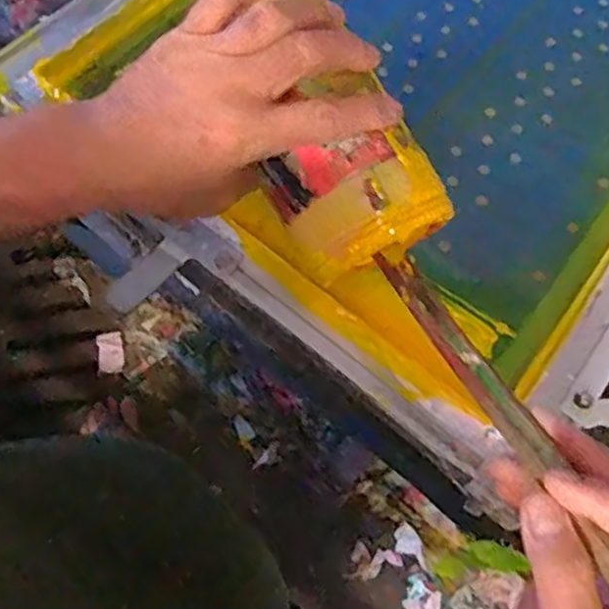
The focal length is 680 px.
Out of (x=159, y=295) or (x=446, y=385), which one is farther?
(x=159, y=295)

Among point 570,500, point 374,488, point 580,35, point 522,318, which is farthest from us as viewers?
point 374,488

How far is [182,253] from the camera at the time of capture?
48.2cm

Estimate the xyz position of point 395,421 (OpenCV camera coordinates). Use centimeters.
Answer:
(6.1, 7.6, 47.0)

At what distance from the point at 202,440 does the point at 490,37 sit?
1105mm

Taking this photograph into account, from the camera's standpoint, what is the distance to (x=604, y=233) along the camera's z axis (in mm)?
548

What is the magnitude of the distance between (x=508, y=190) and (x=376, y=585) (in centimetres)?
106.7

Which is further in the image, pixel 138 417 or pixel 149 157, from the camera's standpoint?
pixel 138 417

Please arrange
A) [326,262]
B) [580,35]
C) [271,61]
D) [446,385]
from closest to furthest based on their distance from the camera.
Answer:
[271,61] → [326,262] → [446,385] → [580,35]

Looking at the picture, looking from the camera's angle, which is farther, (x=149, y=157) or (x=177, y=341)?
(x=177, y=341)

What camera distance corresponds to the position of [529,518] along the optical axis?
305 millimetres

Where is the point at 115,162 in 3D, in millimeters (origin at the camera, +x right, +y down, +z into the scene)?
(-98, -74, 340)

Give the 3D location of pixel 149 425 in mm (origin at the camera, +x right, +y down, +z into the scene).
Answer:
(-337, 254, 1507)

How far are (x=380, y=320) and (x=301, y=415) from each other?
102.5 centimetres

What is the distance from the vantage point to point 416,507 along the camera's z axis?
1.421 metres

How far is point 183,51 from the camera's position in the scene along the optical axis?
34.6cm

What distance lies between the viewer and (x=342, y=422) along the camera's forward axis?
1.468 m

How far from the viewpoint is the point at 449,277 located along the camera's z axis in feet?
1.734

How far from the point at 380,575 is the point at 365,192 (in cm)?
122.2

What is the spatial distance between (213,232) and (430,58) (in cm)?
28.5

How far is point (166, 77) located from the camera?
342mm

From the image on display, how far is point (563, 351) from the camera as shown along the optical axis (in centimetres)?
48.5

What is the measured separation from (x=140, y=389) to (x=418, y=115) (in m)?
1.094
